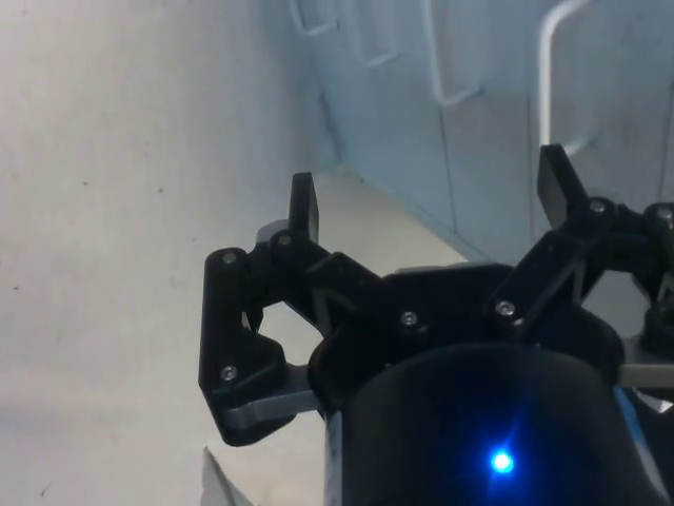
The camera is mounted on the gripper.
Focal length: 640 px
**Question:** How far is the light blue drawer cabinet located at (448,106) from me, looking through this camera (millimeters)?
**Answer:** Approximately 367 mm.

